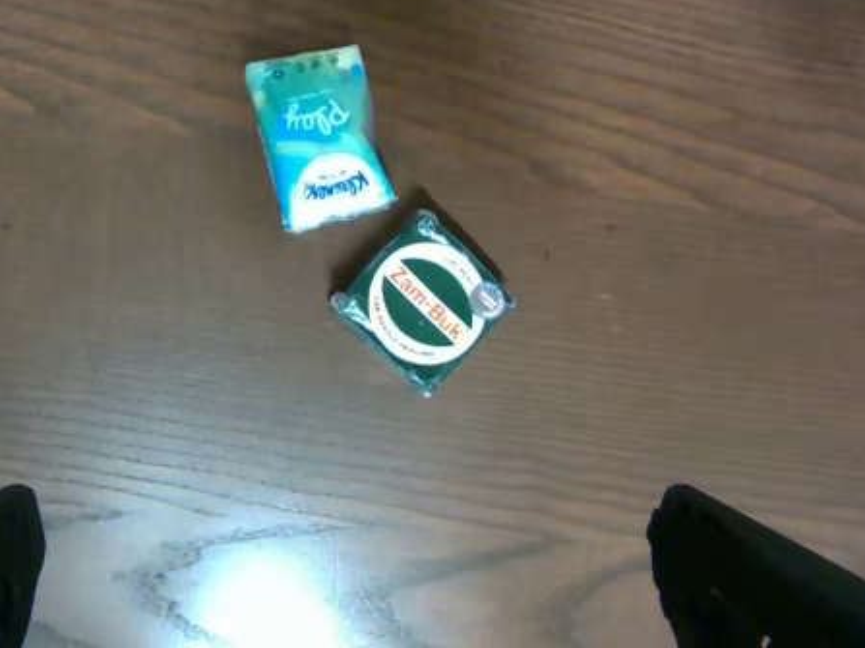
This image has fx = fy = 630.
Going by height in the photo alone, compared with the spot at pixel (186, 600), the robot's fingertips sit higher.
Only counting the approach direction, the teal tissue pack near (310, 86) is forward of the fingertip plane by 21.7 centimeters.
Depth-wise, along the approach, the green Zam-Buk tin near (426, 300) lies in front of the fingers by 19.0 centimeters.
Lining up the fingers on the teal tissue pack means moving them 1.5 centimeters to the left and 3.6 centimeters up.
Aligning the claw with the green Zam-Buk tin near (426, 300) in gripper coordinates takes 3.8 centimeters to the right and 5.5 centimeters down.
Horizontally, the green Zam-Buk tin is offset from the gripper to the right.
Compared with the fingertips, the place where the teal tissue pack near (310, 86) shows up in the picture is higher.
